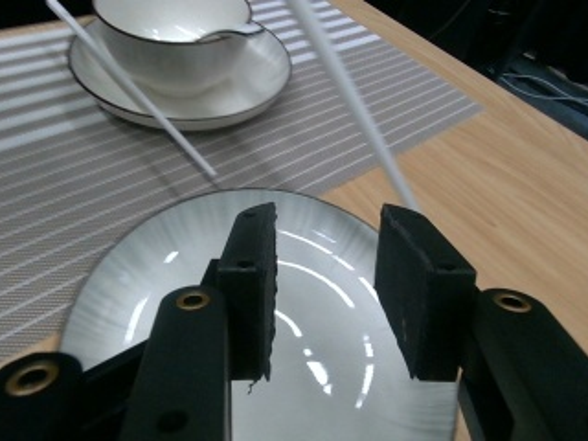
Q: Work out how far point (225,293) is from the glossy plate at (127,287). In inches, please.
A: Approx. 5.8 inches
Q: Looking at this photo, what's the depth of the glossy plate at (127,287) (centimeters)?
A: Approx. 20.1 centimeters
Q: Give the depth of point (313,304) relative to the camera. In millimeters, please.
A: Approx. 226 millimeters
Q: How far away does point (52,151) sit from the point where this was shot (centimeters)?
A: Approx. 28.2 centimeters
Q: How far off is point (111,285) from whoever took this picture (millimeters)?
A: Approx. 193 millimeters
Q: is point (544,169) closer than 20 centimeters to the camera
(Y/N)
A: N
